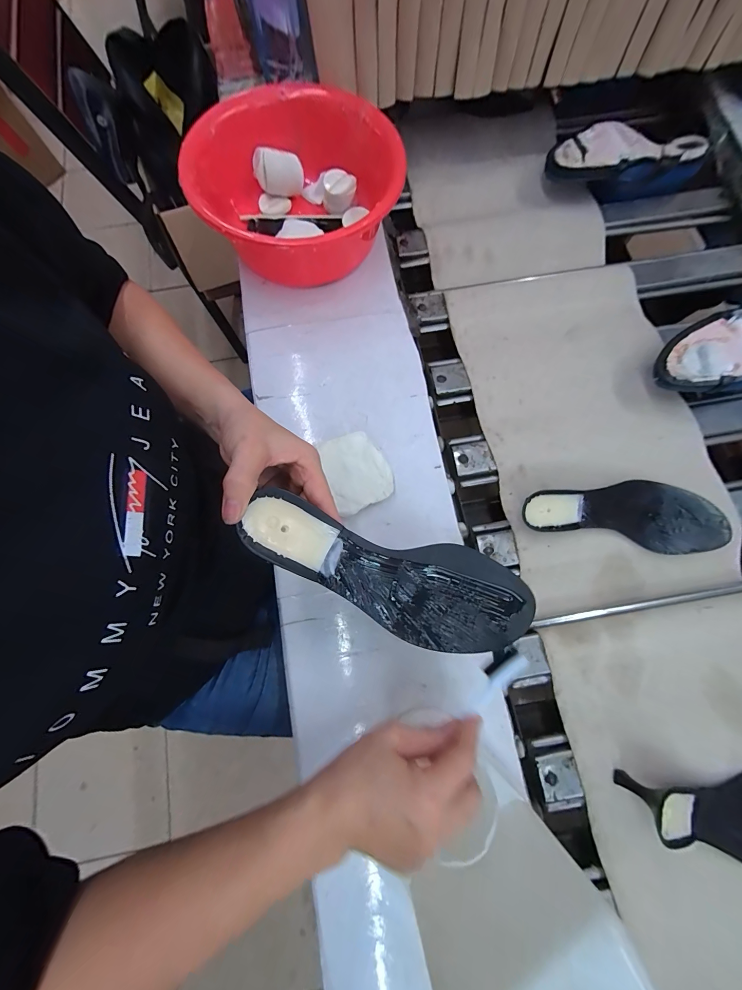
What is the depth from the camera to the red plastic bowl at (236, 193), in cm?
48.2
